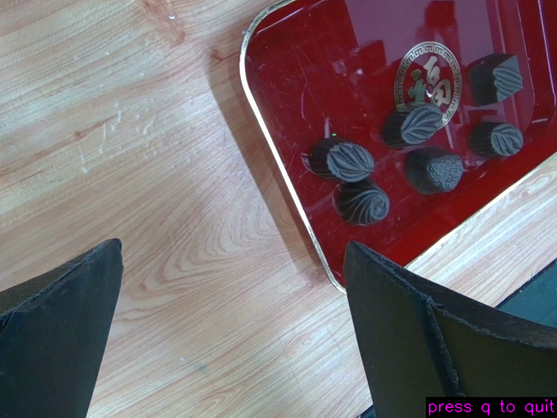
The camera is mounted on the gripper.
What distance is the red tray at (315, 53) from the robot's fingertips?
12.6 cm
